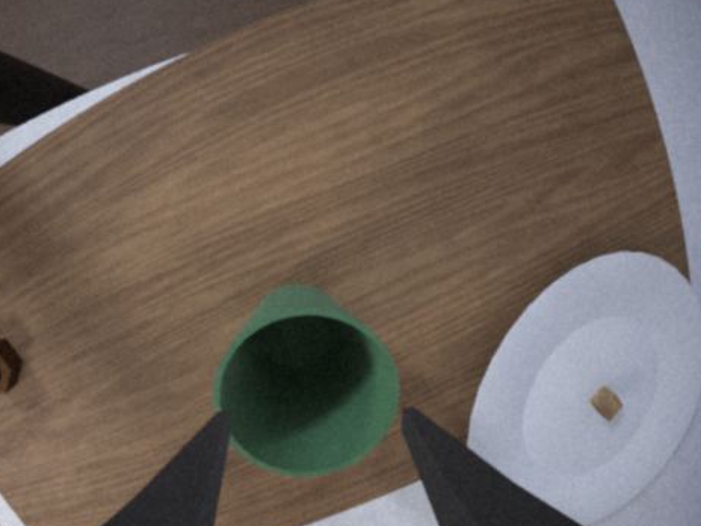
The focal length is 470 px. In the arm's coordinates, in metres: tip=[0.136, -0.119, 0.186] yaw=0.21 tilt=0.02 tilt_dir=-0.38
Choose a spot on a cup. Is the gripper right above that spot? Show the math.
Cup: at (305, 386)
Where the gripper would land: (298, 310)
Error right in the picture ≈ 0.003 m
Error up in the picture ≈ -0.043 m
Picture right, in the arm's axes = (cos(yaw), sin(yaw)) = (cos(0.21), sin(0.21)) = (0.978, 0.208)
Picture up, in the arm's axes = (-sin(yaw), cos(yaw)) = (-0.208, 0.978)
Move = error right × picture right + error up × picture up = 0.003 × (0.978, 0.208) + (-0.043) × (-0.208, 0.978) = (0.012, -0.041) m
New position = tip + move = (0.136, -0.119) + (0.012, -0.041) = (0.148, -0.160) m
Length of the move = √(0.012² + (-0.041)²) = 0.043 m
Lined up (within 0.02 m)? 0.043 ≥ 0.02, so no
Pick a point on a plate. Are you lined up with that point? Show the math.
Plate: at (580, 352)
Where the gripper would land: (298, 310)
Error right in the picture ≈ 0.231 m
Error up in the picture ≈ -0.039 m
Picture right, in the arm's axes = (cos(yaw), sin(yaw)) = (cos(0.21), sin(0.21)) = (0.978, 0.208)
Picture up, in the arm's axes = (-sin(yaw), cos(yaw)) = (-0.208, 0.978)
Move = error right × picture right + error up × picture up = 0.231 × (0.978, 0.208) + (-0.039) × (-0.208, 0.978) = (0.234, 0.010) m
New position = tip + move = (0.136, -0.119) + (0.234, 0.010) = (0.370, -0.109) m
Length of the move = √(0.234² + 0.010²) = 0.234 m
Lined up (within 0.02 m)? 0.234 ≥ 0.02, so no
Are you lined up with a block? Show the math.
Block: at (606, 402)
Where the gripper would land: (298, 310)
Error right in the picture ≈ 0.257 m
Error up in the picture ≈ -0.078 m
Picture right, in the arm's axes = (cos(yaw), sin(yaw)) = (cos(0.21), sin(0.21)) = (0.978, 0.208)
Picture up, in the arm's axes = (-sin(yaw), cos(yaw)) = (-0.208, 0.978)
Move = error right × picture right + error up × picture up = 0.257 × (0.978, 0.208) + (-0.078) × (-0.208, 0.978) = (0.268, -0.023) m
New position = tip + move = (0.136, -0.119) + (0.268, -0.023) = (0.404, -0.142) m
Length of the move = √(0.268² + (-0.023)²) = 0.269 m
Lined up (within 0.02 m)? 0.269 ≥ 0.02, so no
